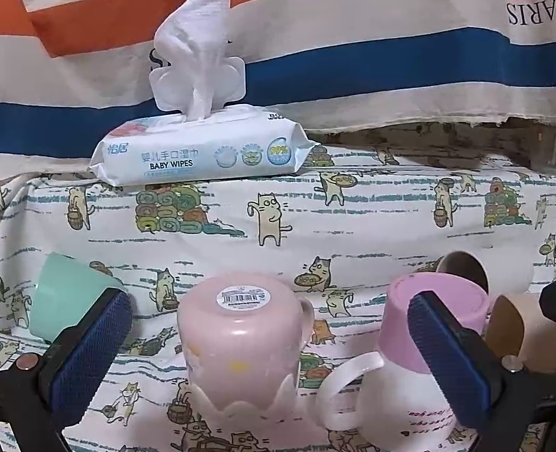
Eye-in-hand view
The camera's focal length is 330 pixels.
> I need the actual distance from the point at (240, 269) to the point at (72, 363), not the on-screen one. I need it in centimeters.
25.7cm
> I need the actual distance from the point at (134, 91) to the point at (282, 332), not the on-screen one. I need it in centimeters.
32.3cm
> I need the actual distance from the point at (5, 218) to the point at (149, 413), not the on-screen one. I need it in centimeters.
25.3cm
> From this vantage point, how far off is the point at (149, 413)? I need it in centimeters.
20.4cm
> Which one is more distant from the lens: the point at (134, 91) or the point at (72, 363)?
the point at (134, 91)
